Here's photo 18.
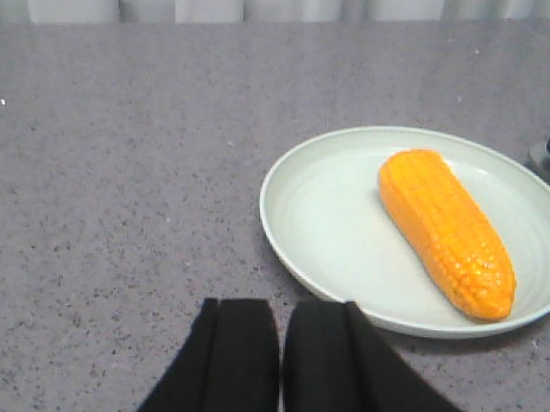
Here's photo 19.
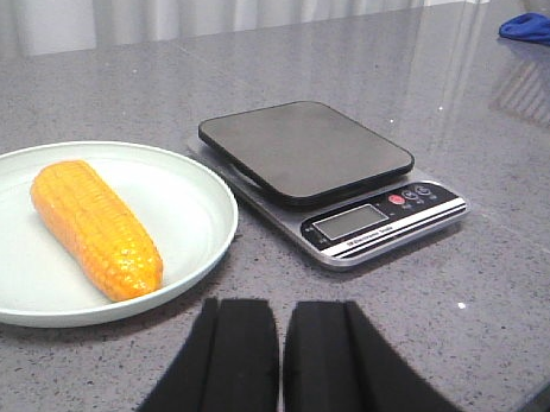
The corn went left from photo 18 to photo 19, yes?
Yes.
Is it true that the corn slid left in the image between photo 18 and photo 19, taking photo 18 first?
Yes.
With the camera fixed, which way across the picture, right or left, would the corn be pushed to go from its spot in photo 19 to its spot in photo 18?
Right.
